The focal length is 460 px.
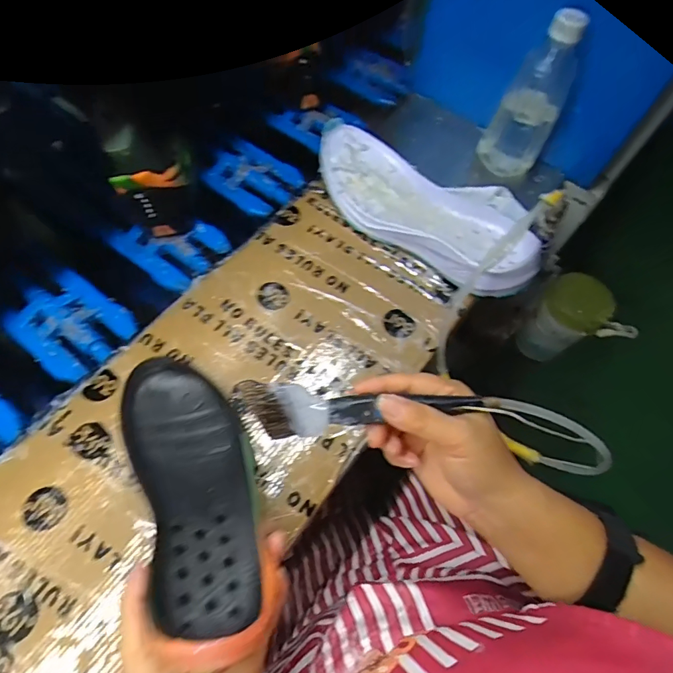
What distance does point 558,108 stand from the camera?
0.502 m

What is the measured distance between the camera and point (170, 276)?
0.519 metres

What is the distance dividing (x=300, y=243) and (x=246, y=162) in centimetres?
18.0

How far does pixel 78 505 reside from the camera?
1.237 feet

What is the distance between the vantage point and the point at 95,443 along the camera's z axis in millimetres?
398

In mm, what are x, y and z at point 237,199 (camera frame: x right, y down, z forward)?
(-128, -178, 593)

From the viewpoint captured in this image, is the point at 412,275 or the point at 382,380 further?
the point at 412,275

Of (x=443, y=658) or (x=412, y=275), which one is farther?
(x=412, y=275)

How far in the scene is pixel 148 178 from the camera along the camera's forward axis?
0.449 meters

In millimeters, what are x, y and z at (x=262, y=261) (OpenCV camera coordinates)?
(-80, -81, 491)

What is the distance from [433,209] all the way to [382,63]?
378mm

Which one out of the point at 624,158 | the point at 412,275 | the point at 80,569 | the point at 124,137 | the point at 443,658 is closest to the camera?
the point at 443,658

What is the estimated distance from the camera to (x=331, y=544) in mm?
569

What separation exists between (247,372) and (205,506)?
13.5 cm

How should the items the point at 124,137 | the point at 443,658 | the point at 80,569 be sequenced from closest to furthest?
the point at 443,658, the point at 80,569, the point at 124,137

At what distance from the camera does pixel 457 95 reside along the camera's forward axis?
0.574 metres

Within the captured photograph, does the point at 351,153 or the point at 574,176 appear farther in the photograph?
the point at 574,176

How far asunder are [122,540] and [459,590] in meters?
0.272

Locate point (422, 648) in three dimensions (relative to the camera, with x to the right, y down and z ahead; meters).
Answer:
(0.051, 0.185, 0.271)

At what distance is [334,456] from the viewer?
0.408 metres

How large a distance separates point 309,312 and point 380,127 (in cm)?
36.4

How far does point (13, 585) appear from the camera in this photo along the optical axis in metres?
0.350

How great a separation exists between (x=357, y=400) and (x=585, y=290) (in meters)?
0.453
